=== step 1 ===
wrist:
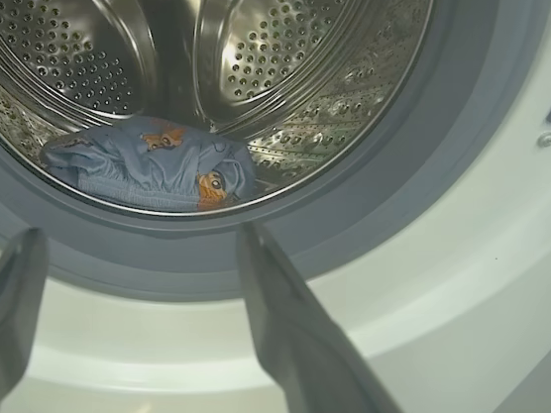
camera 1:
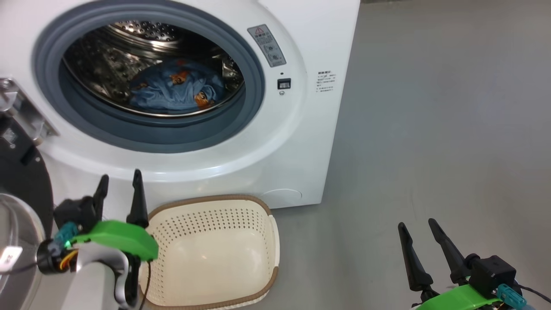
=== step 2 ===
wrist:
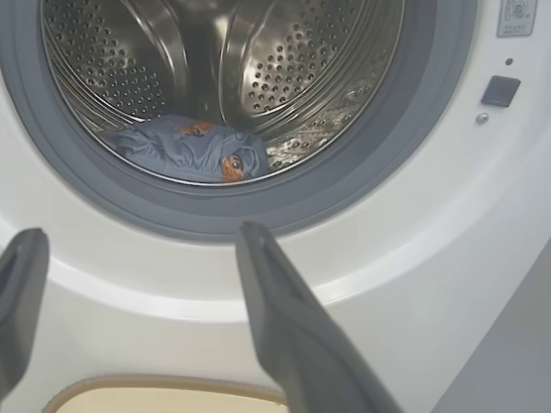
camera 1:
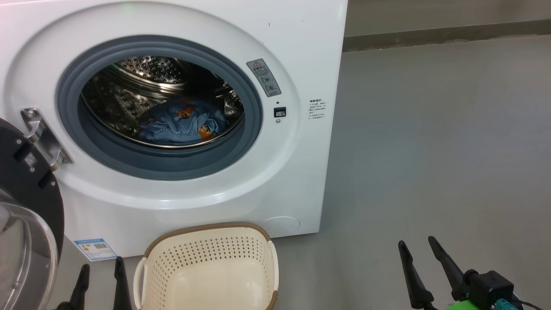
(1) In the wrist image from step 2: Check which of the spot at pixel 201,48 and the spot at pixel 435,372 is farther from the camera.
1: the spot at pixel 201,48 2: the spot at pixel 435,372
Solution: 1
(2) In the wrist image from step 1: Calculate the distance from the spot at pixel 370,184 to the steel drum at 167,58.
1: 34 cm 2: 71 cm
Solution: 1
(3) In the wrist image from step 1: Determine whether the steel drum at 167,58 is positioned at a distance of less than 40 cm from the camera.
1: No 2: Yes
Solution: 1
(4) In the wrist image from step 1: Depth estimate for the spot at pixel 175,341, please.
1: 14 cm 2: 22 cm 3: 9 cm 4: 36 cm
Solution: 4
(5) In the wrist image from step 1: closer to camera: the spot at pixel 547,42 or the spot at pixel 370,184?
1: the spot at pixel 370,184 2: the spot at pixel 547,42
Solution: 2
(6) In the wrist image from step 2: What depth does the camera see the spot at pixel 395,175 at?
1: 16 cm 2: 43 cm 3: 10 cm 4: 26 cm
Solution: 2
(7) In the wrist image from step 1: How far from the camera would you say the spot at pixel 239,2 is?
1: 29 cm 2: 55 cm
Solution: 2
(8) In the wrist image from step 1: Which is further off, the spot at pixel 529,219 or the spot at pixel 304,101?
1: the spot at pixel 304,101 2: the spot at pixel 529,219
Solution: 1
